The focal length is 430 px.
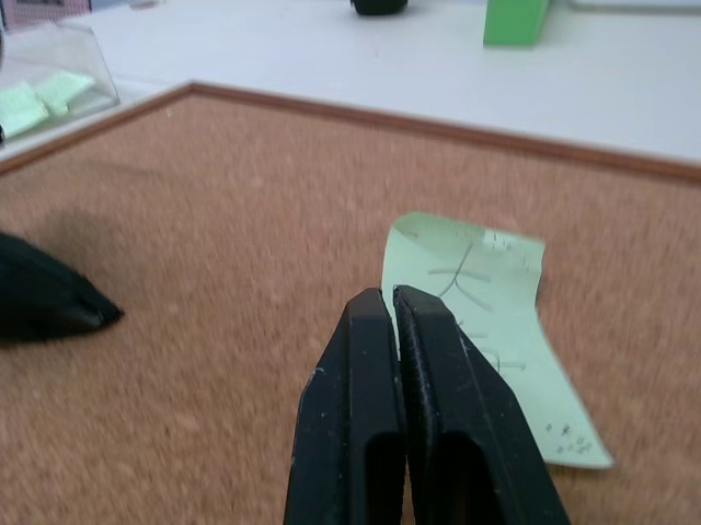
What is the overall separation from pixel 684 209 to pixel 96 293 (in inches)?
8.73

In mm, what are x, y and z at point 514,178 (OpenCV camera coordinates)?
(78, -38, 197)

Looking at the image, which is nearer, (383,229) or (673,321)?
(673,321)

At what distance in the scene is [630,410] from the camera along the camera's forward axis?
106mm

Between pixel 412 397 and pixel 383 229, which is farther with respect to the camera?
pixel 383 229

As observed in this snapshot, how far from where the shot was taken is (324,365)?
71mm

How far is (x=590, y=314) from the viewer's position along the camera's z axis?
13.2 cm

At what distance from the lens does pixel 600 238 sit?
0.16 m

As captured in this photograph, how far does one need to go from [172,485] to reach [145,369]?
0.128ft

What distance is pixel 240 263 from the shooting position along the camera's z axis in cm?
16.4

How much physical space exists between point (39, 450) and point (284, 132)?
0.653ft

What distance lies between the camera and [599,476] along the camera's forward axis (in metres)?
0.10

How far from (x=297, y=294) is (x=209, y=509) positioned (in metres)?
0.07

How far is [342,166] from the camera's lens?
218mm

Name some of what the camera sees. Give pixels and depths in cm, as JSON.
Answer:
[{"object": "green note", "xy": [493, 329], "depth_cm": 12.2}]

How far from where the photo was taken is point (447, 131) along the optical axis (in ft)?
0.79

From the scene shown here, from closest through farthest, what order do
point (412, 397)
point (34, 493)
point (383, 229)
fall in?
1. point (412, 397)
2. point (34, 493)
3. point (383, 229)

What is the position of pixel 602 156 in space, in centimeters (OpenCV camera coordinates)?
(12.4, -5.0, 20.4)
